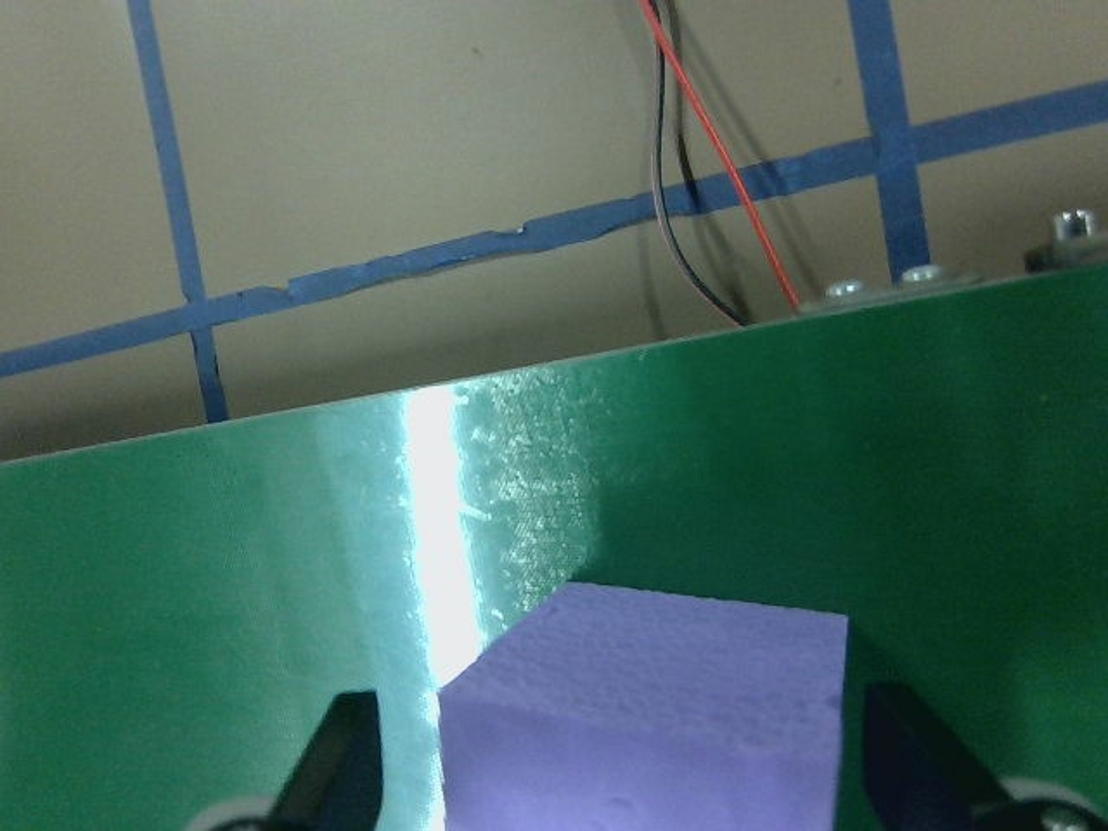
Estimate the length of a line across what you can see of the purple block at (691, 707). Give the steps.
Physical size: about 6.5 cm
Edge pixels: (440, 707), (842, 707)
Size in pixels = 842 - 440 = 402 px
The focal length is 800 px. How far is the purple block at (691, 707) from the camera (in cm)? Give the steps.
Distance = focal length * physical size / size in pixels = 800 * 6.5 / 402 = 12.9 cm
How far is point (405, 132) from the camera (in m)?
0.255
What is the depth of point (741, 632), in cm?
15.6
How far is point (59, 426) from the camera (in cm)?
32.0
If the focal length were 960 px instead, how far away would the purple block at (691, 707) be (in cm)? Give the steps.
Distance = focal length * physical size / size in pixels = 960 * 6.5 / 402 = 15.5 cm
